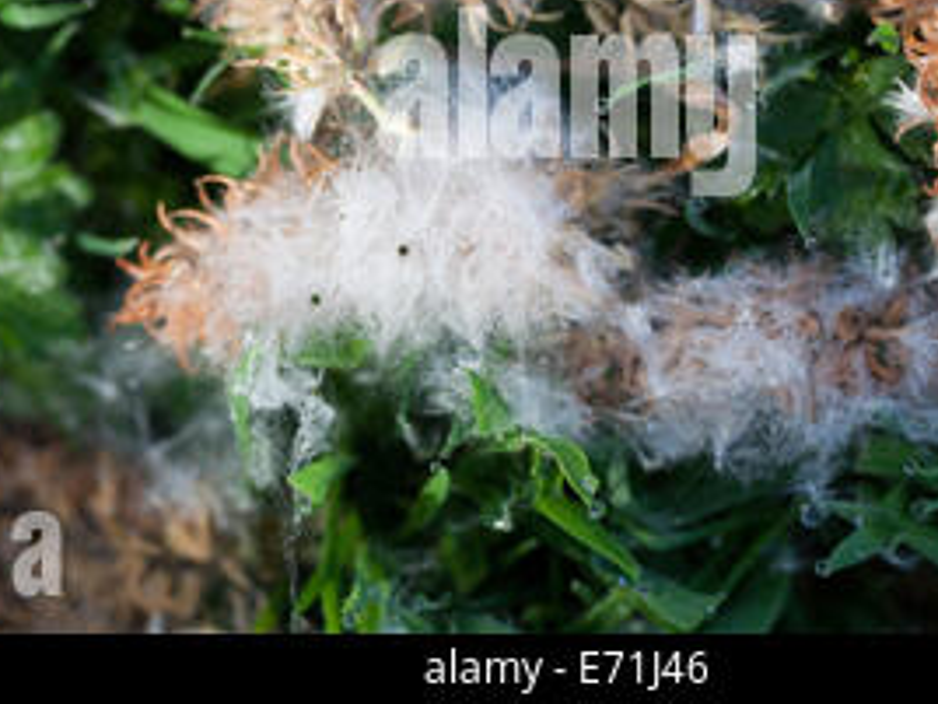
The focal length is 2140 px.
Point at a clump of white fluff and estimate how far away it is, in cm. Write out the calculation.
Pixel: (414, 253)
Opposite edges: (208, 260), (614, 250)
Apparent size = √((614 − 208)² + (260 − 250)²) = 406 px
Actual size ≈ 3.5 cm
Distance = focal length × actual size / apparent size = 2140 × 3.5 / 406 = 18.4 cm
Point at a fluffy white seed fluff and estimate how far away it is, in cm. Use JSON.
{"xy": [782, 373], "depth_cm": 18.6}
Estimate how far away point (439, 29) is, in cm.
19.3
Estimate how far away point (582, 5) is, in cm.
19.4
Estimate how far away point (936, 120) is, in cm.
17.9
